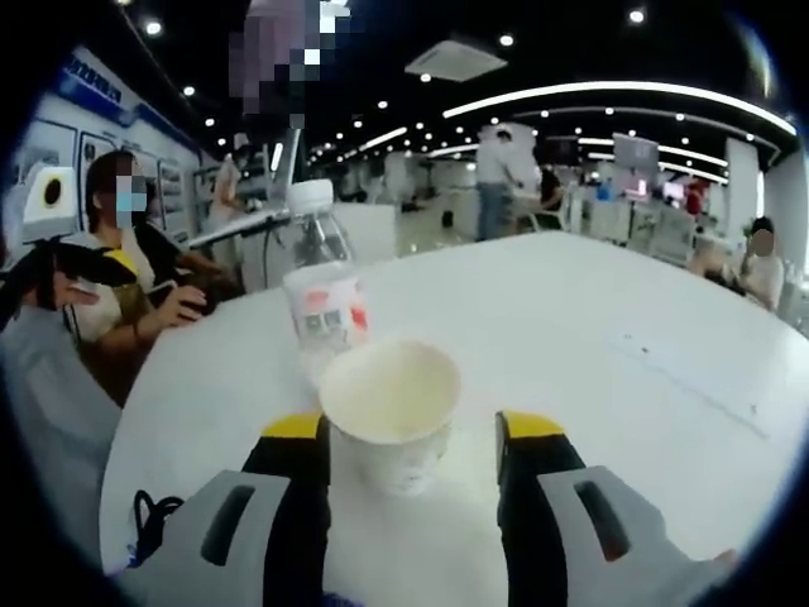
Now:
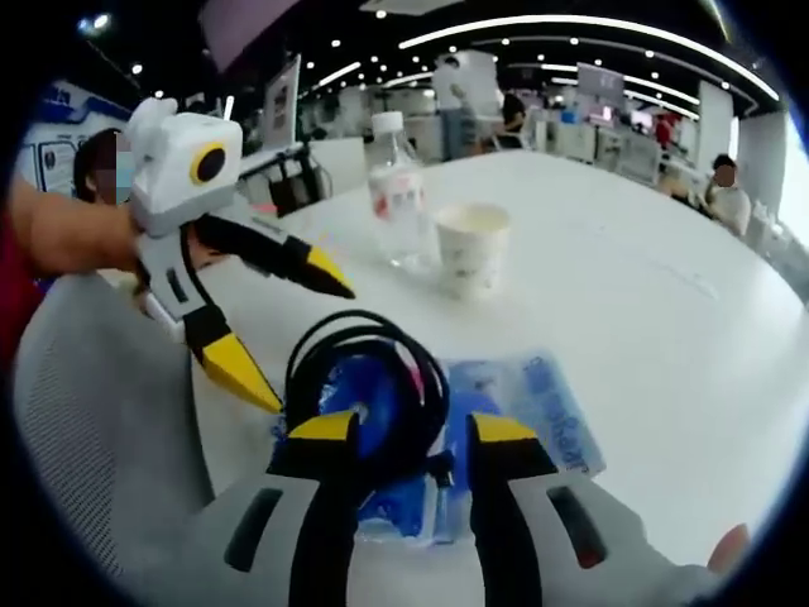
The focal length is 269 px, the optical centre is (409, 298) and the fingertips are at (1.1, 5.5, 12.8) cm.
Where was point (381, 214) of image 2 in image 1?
[299, 336]
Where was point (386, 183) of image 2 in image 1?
[296, 299]
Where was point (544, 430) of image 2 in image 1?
out of view
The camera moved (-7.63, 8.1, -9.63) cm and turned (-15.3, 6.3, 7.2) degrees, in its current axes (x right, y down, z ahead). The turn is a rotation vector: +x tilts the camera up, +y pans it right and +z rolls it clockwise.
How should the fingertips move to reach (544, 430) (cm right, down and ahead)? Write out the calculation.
Match in image 1: out of view, so can't triangulate
Depth ≈ 13.5 cm
Right of the camera ≈ 8.2 cm
Down from the camera ≈ 8.0 cm
From the fingertips = (right, down, depth) - fingertips = (8.2, 8.0, 13.5) - (1.1, 5.5, 12.8) = (7.1, 2.5, 0.7) cm
Would the fingertips close on that exact spot? no
